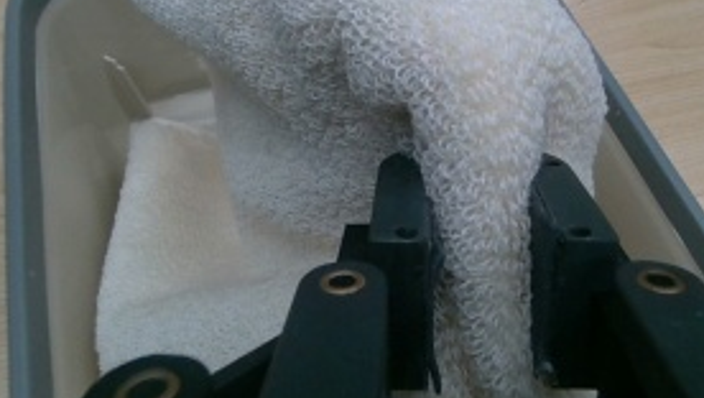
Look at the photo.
camera proximity the spot at pixel (36, 225) vs the spot at pixel (149, 373) = the spot at pixel (149, 373)
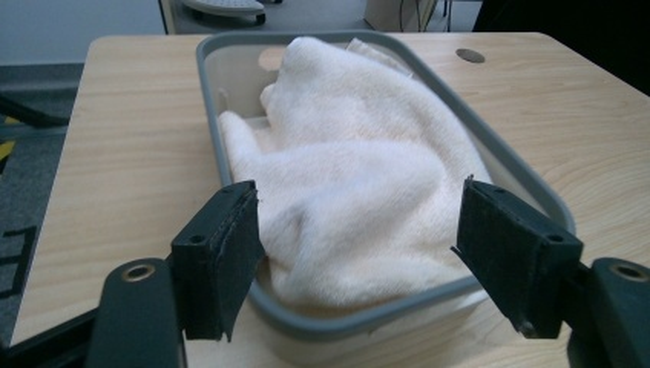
camera proximity the spot at pixel (486, 131) vs the spot at pixel (350, 298) = the spot at pixel (350, 298)
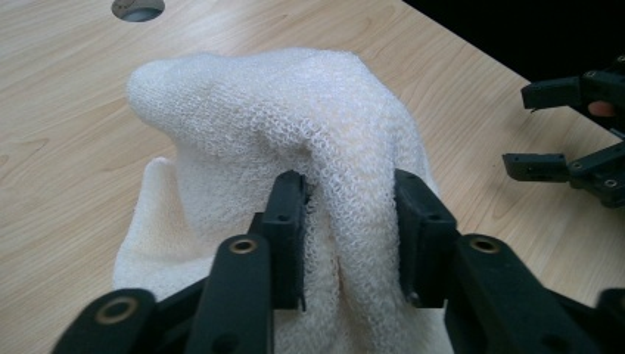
camera proximity the spot at pixel (414, 105) vs the spot at pixel (90, 160) = the spot at pixel (90, 160)
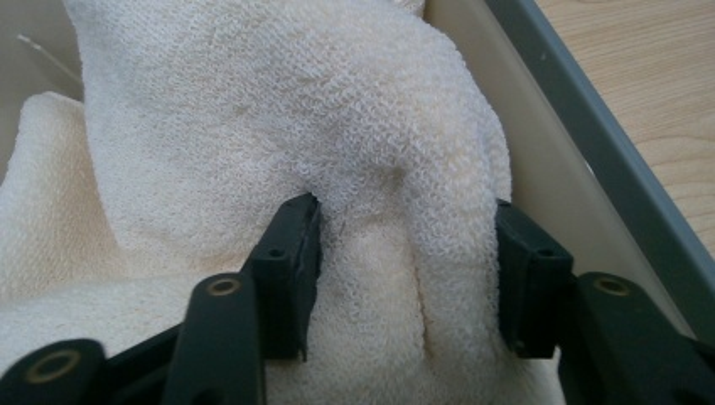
camera proximity the spot at pixel (440, 159) vs the spot at pixel (479, 80) = the spot at pixel (440, 159)
